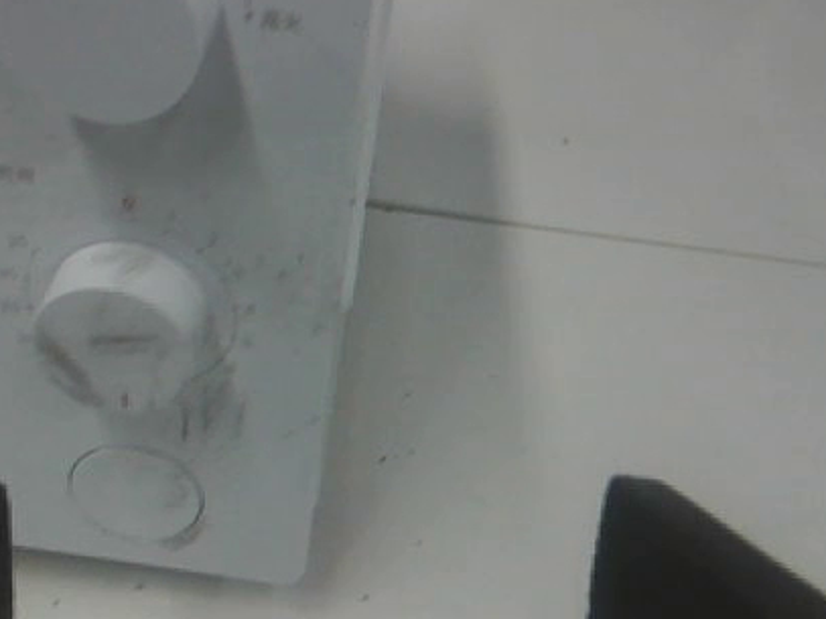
Question: What is the distance that the fingertips are from the microwave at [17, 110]? No need to be exact.
Answer: 5 inches

